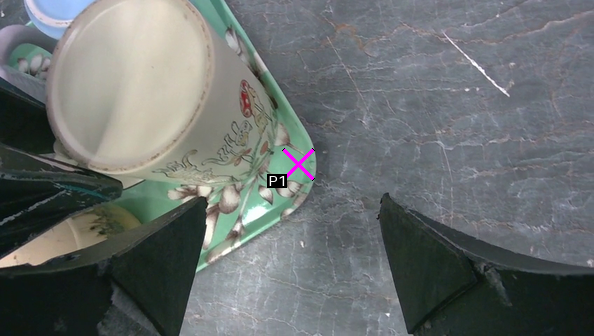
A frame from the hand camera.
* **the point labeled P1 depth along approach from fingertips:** 7.3 cm
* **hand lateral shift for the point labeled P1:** right by 0.4 cm
